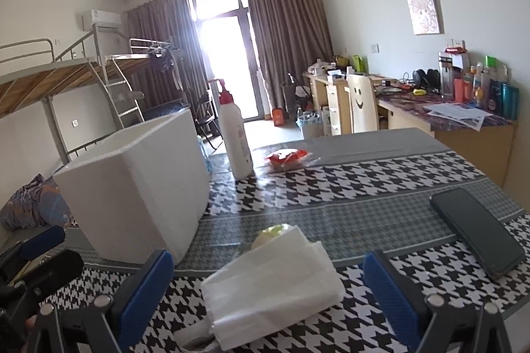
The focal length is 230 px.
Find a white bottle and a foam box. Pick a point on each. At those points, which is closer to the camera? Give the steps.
White bottle: at (230, 117), depth ≈ 40.2 cm
Foam box: at (136, 194), depth ≈ 21.5 cm
Depths: 21.5 < 40.2
Closer: foam box
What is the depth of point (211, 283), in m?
0.206
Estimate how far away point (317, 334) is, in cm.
16.9
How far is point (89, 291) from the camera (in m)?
0.237
